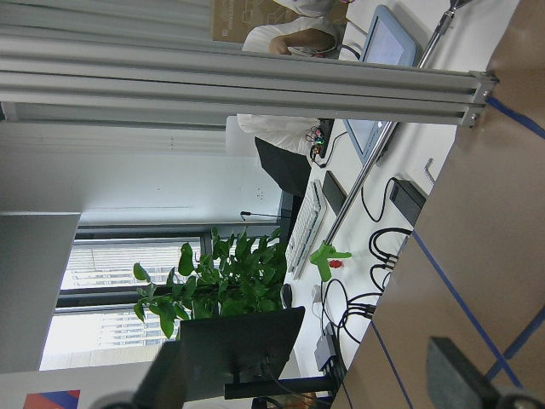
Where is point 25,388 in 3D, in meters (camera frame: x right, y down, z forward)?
(-1.475, 1.091, 2.325)

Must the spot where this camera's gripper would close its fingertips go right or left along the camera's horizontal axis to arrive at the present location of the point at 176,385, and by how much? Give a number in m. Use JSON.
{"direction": "left", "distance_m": 0.045}

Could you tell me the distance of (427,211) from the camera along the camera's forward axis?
0.618 metres

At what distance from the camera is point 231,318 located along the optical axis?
38.55 inches

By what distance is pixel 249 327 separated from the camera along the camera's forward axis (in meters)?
1.016

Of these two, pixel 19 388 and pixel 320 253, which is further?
pixel 19 388

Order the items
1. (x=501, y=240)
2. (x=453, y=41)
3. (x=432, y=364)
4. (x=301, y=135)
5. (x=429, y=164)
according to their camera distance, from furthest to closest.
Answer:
1. (x=301, y=135)
2. (x=429, y=164)
3. (x=453, y=41)
4. (x=501, y=240)
5. (x=432, y=364)

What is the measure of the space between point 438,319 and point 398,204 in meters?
0.259

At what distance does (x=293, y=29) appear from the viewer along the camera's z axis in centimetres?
149.2

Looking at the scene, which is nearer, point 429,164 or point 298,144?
point 429,164

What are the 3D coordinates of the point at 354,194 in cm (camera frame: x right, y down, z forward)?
(18.0, -2.2, 88.9)

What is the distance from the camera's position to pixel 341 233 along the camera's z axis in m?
1.148

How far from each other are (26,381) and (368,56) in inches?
104.00

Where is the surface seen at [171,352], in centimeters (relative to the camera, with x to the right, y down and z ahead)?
(-3.5, 5.0, 13.4)

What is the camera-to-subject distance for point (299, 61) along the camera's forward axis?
1.386 feet

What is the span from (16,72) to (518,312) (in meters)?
0.588

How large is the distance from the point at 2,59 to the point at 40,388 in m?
2.593

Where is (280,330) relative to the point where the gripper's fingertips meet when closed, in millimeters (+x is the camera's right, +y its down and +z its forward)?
(5, 276, 894)

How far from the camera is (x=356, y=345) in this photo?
1005 millimetres

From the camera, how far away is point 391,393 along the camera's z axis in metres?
0.726

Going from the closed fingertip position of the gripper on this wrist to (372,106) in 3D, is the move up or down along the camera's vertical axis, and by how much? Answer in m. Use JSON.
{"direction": "up", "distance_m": 0.173}

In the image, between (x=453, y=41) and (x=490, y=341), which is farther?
(x=453, y=41)

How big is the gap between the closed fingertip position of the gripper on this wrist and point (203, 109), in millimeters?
326

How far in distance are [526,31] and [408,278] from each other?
39.7 cm

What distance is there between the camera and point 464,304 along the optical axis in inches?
21.34

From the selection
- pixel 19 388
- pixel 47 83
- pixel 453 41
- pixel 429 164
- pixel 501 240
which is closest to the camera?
pixel 47 83

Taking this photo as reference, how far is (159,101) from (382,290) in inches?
22.90
